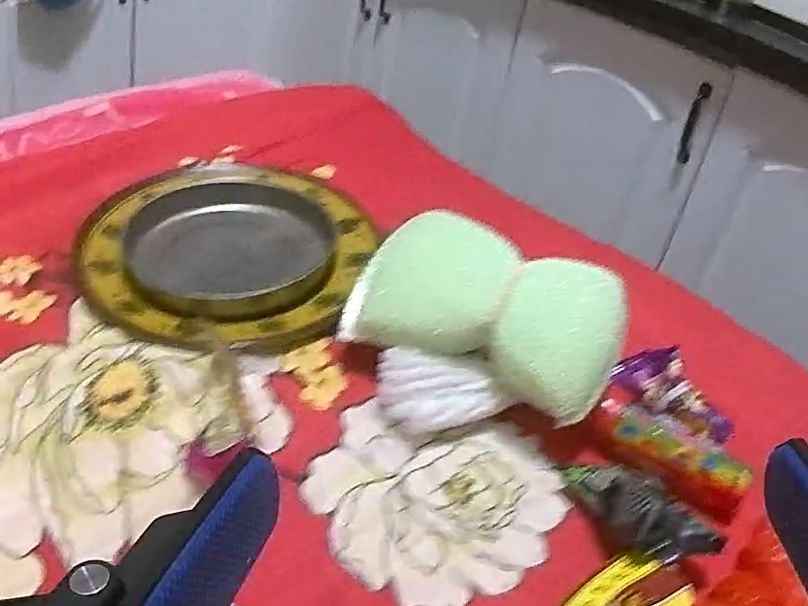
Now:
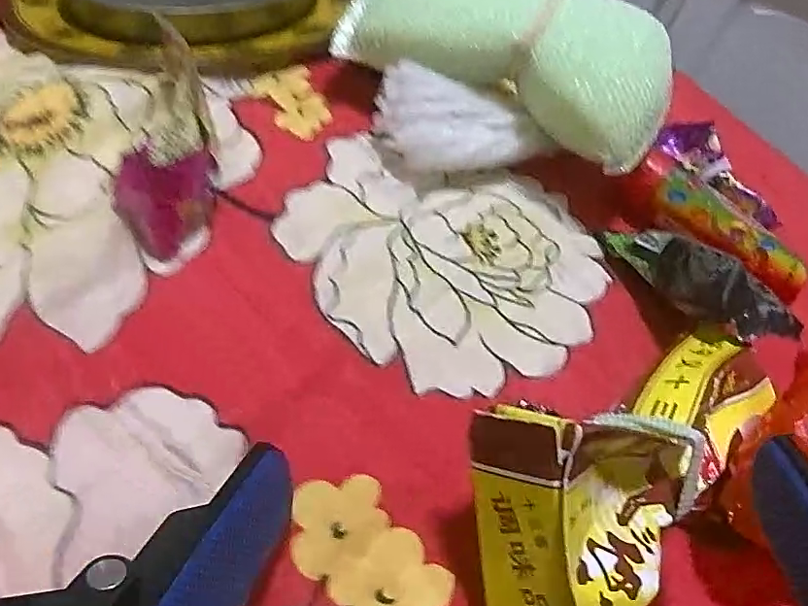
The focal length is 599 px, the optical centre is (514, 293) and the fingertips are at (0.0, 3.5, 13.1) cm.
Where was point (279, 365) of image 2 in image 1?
[304, 590]
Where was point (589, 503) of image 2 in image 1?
out of view
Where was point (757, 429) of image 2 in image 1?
out of view
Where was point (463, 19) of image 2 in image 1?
[441, 305]
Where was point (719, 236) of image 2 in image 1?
[667, 461]
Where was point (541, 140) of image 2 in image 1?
[512, 396]
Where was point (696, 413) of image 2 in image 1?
out of view
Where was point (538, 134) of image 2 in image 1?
[509, 392]
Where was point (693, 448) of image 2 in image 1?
out of view
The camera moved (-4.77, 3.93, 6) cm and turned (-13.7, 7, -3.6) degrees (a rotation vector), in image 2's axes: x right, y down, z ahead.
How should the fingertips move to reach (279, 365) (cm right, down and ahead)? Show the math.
Match in image 1: (304, 590)
Lens distortion: too large to triangulate
Estimated depth ~ 14.2 cm
Right of the camera ~ -5.9 cm
Down from the camera ~ 1.8 cm
Offset = (right, down, depth) - fingertips = (-5.9, 1.8, 14.2) - (0.0, 3.5, 13.1) = (-5.9, -1.7, 1.1) cm
Between the fingers? no
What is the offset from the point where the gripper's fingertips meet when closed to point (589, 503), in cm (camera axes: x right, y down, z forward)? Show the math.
Match in image 1: out of view, so can't triangulate
Estimated depth ~ 11.1 cm
Right of the camera ~ 1.5 cm
Down from the camera ~ 4.1 cm
Offset = (right, down, depth) - fingertips = (1.5, 4.1, 11.1) - (0.0, 3.5, 13.1) = (1.5, 0.6, -2.0) cm
Between the fingers? yes
